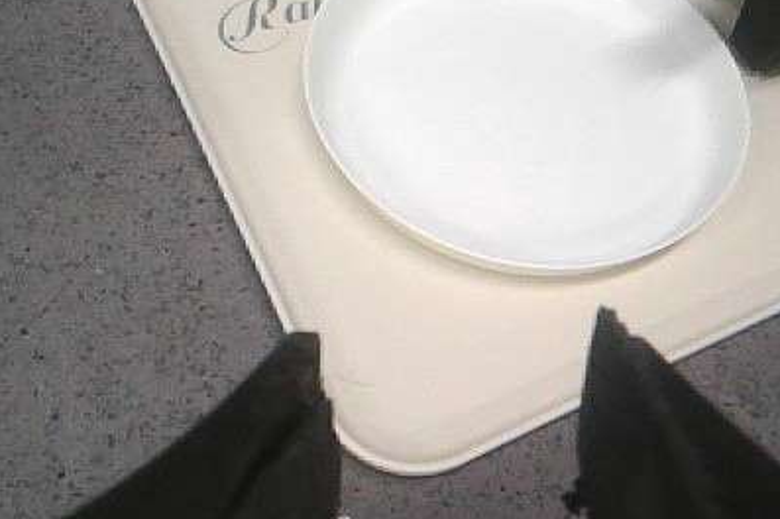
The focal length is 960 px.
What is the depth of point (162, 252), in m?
0.344
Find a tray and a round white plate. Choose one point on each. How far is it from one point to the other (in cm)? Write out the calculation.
Tray: at (454, 356), depth ≈ 33.3 cm
Round white plate: at (533, 105), depth ≈ 40.2 cm
Offset across the image ≈ 9.8 cm
Depth offset = 40.2 - 33.3 = 6.9 cm
Distance = sqrt(offset across the image^2 + depth offset^2) = sqrt(9.8^2 + 6.9^2) = 12.0 cm
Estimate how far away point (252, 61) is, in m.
0.401
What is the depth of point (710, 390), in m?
0.341
